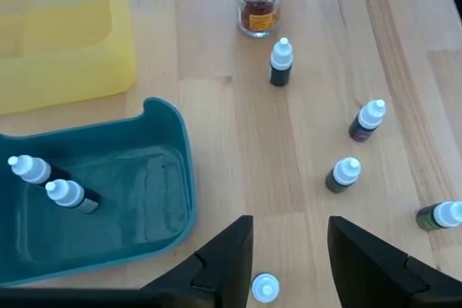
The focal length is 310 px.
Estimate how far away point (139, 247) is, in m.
0.230
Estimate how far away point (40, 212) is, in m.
0.237
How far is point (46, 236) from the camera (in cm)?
23.2
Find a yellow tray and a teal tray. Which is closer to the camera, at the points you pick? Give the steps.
Yellow tray: at (33, 43), depth ~ 28.4 cm
Teal tray: at (33, 240), depth ~ 23.1 cm
Compare the depths: 23.1 < 28.4
Closer to the camera: teal tray
